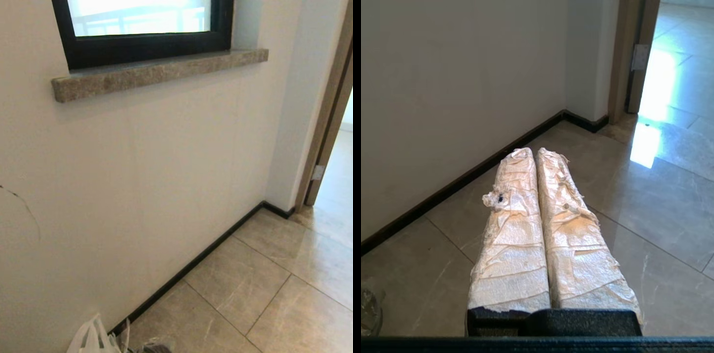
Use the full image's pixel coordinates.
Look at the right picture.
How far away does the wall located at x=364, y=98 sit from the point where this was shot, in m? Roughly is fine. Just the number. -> 0.76
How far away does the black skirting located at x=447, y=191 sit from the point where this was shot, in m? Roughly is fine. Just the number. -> 1.12
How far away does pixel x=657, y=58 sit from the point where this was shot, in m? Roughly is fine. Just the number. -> 1.94
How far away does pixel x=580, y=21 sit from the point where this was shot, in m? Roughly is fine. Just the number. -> 1.17
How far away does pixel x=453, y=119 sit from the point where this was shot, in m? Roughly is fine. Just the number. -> 1.00
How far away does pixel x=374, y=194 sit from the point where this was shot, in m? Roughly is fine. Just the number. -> 0.90
